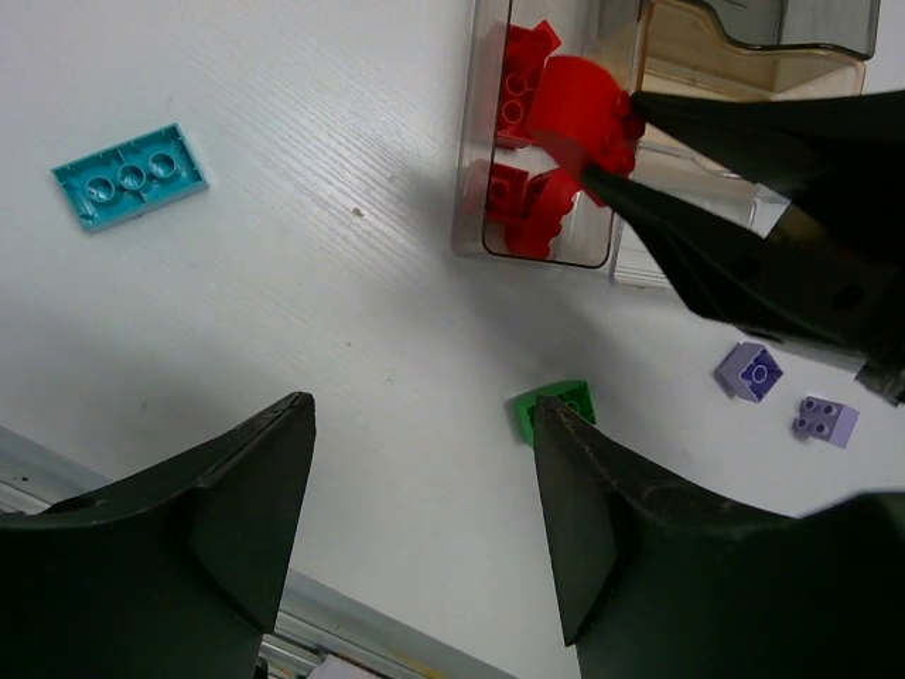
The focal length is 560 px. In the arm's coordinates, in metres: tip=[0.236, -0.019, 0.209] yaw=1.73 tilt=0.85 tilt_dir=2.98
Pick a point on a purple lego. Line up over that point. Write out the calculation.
Purple lego: at (827, 420)
Where the gripper would land: (325, 345)
Offset right in the image ≈ 0.381 m
Offset up in the image ≈ -0.068 m
Image right, in the arm's axes = (cos(yaw), sin(yaw)) = (cos(1.73), sin(1.73)) = (-0.159, 0.987)
Image up, in the arm's axes = (-sin(yaw), cos(yaw)) = (-0.987, -0.159)
Move = offset right × image right + offset up × image up = 0.381 × (-0.159, 0.987) + (-0.068) × (-0.987, -0.159) = (0.007, 0.387) m
Goal = tip + move = (0.236, -0.019) + (0.007, 0.387) = (0.243, 0.368) m
Distance to move = √(0.007² + 0.387²) = 0.387 m
Lined up already (within 0.02 m)? 0.387 ≥ 0.02, so no
